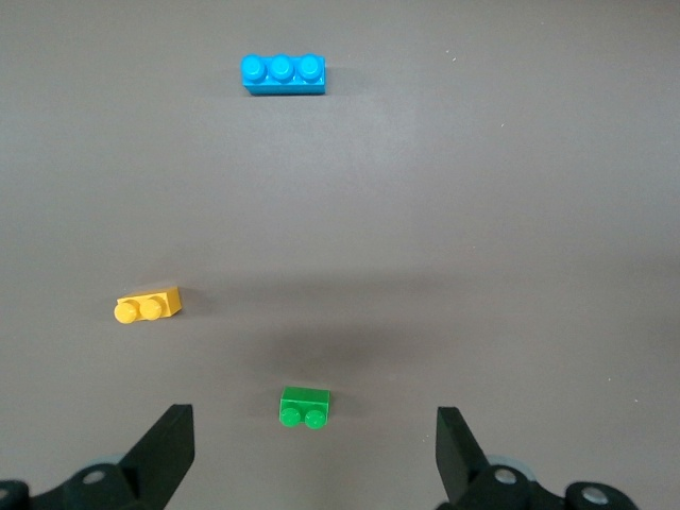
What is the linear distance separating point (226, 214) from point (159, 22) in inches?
9.45

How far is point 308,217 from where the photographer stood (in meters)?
0.533

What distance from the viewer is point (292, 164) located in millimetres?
522

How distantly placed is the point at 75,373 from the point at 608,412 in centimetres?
75.0

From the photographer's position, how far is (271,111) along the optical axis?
0.511m

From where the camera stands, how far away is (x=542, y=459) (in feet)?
1.953

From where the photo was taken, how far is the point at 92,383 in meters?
0.563

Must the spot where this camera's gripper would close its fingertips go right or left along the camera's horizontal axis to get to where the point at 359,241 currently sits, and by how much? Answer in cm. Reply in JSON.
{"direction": "right", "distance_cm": 3.2}

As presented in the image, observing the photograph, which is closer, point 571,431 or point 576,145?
point 576,145

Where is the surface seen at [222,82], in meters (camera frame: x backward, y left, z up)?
(-0.503, 0.148, 0.218)

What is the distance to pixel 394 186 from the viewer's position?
0.529 meters

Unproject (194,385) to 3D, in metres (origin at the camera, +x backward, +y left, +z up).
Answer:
(-0.566, 0.205, -0.173)

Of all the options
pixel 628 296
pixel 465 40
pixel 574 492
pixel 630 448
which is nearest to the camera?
pixel 574 492

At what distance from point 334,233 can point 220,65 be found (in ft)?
0.815

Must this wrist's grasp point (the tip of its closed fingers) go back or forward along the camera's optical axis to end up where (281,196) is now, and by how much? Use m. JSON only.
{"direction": "forward", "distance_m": 0.363}

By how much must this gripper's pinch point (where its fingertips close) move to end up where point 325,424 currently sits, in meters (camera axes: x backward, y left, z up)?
(-0.364, 0.012, -0.150)

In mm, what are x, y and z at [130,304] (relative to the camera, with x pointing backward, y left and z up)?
(-495, 258, -54)

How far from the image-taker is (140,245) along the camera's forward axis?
0.533 m

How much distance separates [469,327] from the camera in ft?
1.838

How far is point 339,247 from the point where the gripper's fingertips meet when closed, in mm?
383

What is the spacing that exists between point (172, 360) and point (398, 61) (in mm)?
490

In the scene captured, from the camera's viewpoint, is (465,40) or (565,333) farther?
(565,333)

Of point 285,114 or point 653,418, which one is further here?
point 653,418

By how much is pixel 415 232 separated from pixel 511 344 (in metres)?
0.207

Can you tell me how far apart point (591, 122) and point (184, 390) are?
2.117ft

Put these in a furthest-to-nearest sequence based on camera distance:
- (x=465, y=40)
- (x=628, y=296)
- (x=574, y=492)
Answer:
(x=628, y=296), (x=465, y=40), (x=574, y=492)

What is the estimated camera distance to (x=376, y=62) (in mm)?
504
